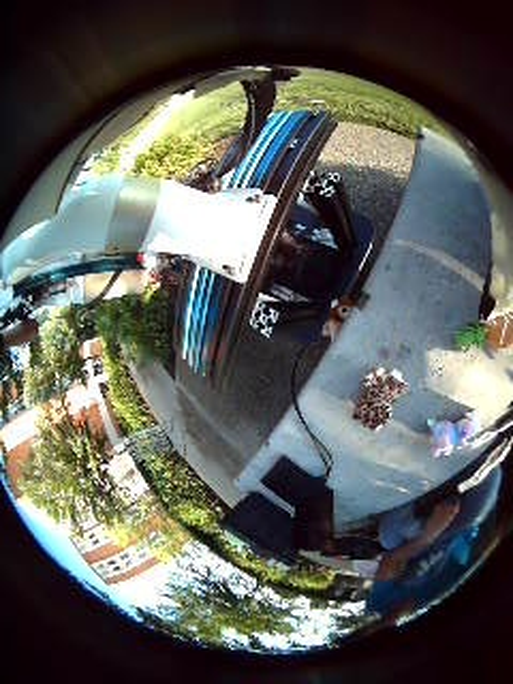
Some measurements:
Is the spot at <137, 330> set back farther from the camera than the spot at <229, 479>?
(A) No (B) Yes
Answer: A
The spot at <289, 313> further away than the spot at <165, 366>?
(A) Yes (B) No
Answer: B
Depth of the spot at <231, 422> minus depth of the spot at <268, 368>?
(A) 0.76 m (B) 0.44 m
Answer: B
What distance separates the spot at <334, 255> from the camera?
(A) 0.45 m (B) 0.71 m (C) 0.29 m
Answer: A
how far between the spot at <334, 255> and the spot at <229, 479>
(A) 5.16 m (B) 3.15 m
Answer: B
